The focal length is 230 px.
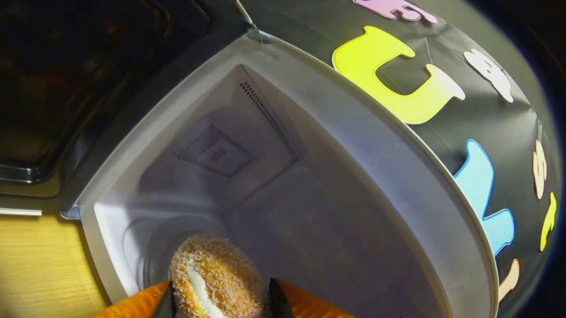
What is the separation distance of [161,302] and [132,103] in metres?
0.134

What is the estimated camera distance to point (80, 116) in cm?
9.3

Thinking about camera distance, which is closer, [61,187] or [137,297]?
[137,297]

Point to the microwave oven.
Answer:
(264, 164)

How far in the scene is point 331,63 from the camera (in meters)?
0.527

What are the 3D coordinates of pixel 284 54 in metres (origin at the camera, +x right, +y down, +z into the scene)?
(0.004, -0.067, 0.116)

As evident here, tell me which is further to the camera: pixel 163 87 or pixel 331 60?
pixel 331 60

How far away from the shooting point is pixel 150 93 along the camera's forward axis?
11.6 cm

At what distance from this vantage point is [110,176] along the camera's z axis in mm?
127

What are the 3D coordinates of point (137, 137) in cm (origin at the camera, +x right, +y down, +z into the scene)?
(-9.4, -1.9, 12.7)

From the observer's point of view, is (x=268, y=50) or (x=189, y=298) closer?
(x=189, y=298)

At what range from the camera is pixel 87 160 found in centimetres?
11.3

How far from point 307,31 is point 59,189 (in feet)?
2.293

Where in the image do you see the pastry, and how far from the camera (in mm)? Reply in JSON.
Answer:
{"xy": [220, 296], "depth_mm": 96}

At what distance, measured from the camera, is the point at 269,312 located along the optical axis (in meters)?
0.102

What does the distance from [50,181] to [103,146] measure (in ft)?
0.178

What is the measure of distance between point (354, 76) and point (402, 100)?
0.127 m

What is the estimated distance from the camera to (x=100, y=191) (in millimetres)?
126

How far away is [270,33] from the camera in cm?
57.1
